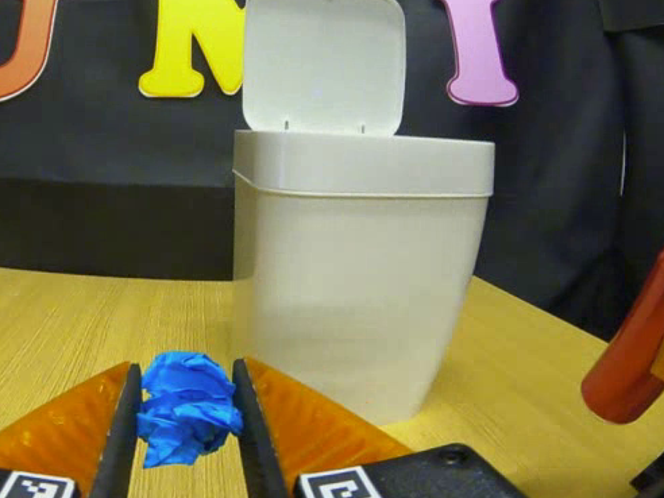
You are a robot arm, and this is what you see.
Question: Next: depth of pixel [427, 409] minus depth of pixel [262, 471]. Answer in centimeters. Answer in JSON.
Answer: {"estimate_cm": 30.2}

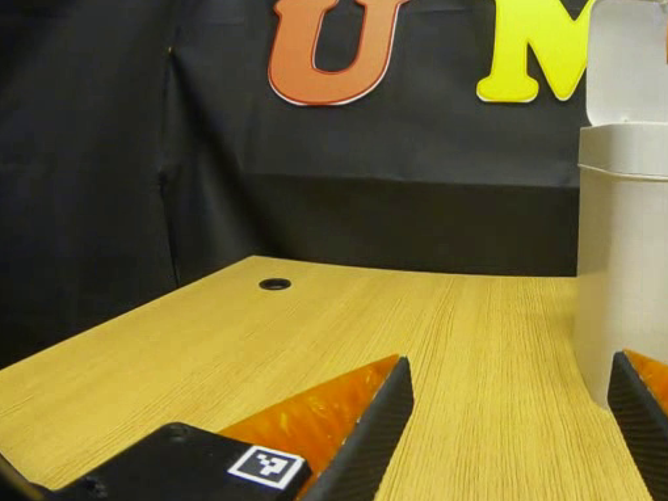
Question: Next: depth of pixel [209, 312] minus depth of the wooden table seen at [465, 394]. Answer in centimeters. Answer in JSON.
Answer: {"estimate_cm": 20.7}

